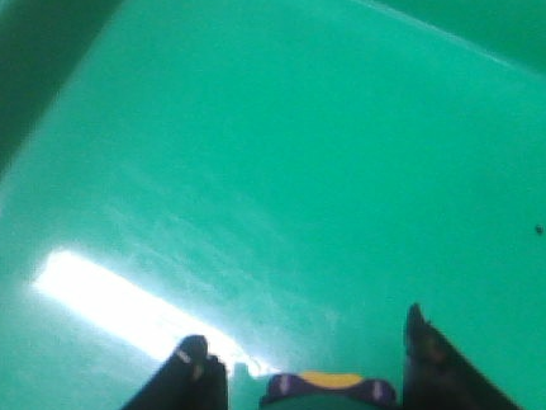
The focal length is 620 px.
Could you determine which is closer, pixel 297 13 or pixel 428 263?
pixel 428 263

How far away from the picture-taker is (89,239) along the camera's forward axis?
0.604 ft

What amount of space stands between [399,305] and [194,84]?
93mm

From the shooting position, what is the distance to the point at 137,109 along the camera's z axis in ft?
0.646

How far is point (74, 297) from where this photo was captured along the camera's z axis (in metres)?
0.179

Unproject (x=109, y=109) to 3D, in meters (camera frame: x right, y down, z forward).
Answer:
(-0.051, -0.029, 0.197)

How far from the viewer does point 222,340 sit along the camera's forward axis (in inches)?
6.91

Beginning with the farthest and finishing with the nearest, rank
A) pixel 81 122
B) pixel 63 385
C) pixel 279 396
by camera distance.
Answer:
pixel 81 122, pixel 63 385, pixel 279 396

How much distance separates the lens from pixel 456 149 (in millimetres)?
192

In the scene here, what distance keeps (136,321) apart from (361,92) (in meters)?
0.098

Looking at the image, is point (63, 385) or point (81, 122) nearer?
point (63, 385)

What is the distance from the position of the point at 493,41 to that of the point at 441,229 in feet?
0.211

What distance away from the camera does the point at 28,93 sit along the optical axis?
0.189m

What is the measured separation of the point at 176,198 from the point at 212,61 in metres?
0.047

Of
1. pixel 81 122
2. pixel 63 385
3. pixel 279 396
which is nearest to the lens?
pixel 279 396

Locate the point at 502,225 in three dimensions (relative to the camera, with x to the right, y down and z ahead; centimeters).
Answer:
(6.8, 0.6, 18.4)

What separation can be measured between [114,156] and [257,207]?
0.152 ft

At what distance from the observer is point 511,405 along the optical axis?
84 millimetres

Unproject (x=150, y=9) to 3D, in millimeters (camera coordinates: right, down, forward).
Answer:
(-40, -64, 207)

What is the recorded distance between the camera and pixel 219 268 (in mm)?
182

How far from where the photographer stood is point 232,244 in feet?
0.603

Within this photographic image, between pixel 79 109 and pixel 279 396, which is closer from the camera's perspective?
pixel 279 396

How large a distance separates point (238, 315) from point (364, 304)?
0.118 ft
